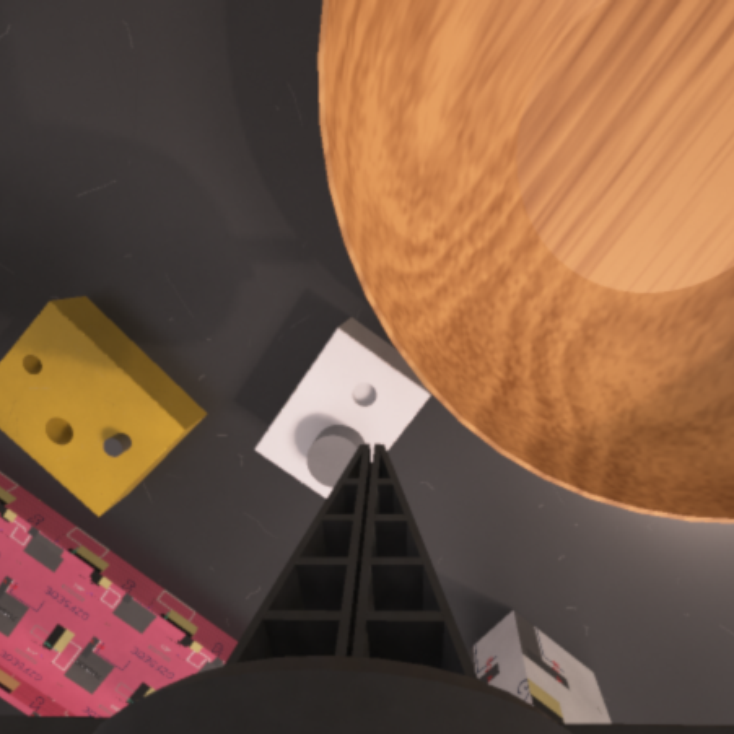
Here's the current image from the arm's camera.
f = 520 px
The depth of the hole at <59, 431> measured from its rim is 13 millimetres.
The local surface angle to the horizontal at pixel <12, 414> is 0°.
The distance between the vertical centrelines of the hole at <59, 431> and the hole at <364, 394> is 154 millimetres.
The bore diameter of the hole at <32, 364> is 10 millimetres.
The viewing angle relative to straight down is 15°.
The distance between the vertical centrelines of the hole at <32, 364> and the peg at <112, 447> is 54 millimetres.
